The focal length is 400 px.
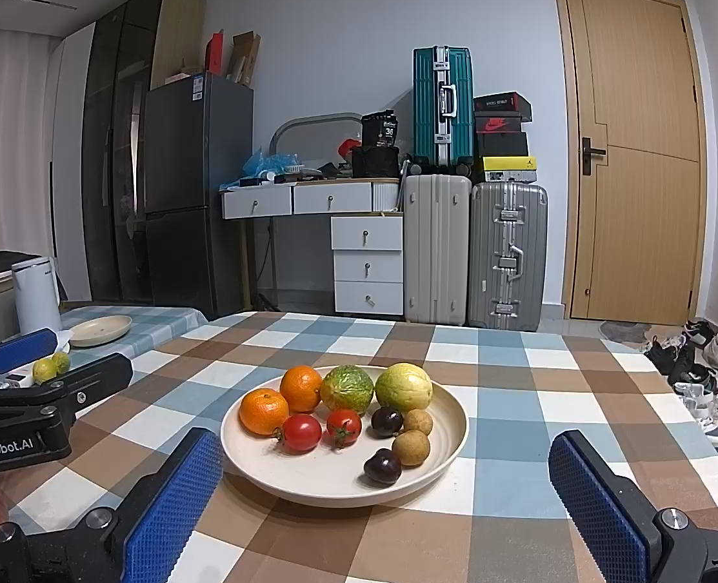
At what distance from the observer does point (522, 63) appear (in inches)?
73.41

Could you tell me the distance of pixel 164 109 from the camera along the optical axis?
1.98 metres

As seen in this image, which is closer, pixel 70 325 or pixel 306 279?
pixel 70 325

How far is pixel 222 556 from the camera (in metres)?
0.19

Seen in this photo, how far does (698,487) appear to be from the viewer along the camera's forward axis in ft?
0.62

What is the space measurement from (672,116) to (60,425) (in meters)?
2.73

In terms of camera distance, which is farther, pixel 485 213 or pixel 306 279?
pixel 306 279

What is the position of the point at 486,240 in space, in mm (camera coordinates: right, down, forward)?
(560, -233, 1680)

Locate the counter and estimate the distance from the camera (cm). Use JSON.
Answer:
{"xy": [497, 523], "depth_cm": 20.8}

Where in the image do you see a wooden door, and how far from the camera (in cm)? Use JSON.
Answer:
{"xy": [635, 156], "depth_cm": 178.6}

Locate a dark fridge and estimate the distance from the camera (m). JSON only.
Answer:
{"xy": [193, 189], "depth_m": 2.025}

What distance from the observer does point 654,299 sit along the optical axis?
75.69 inches

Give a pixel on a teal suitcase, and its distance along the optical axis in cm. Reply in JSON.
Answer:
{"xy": [442, 108], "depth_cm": 165.8}

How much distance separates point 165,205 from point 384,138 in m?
1.32

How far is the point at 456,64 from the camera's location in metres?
1.60

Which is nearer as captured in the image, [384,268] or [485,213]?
[485,213]

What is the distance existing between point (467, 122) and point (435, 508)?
1774 mm

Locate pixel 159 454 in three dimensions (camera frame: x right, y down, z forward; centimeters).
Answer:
(-17.4, 13.5, 28.8)

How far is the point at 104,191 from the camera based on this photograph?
233.5 centimetres

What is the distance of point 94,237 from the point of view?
245.6cm

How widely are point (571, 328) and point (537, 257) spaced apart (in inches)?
23.02
